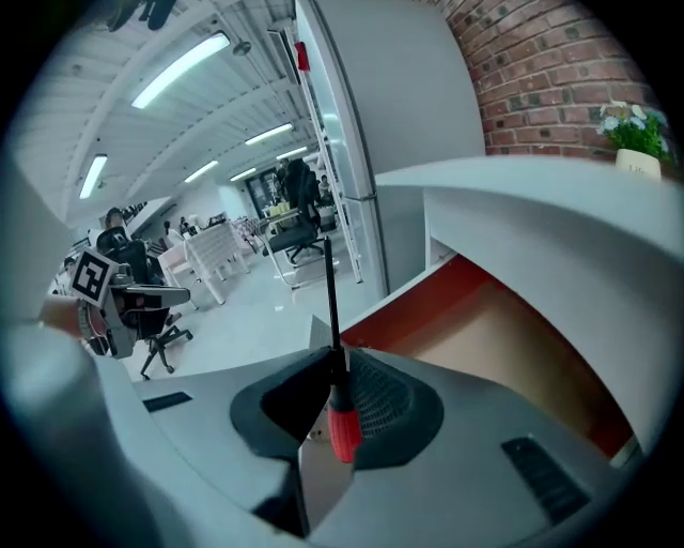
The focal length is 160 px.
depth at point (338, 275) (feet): 4.8
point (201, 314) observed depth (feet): 4.8
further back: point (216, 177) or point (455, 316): point (216, 177)
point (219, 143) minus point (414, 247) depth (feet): 6.7
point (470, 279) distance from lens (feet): 0.7
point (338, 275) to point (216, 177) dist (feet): 15.1
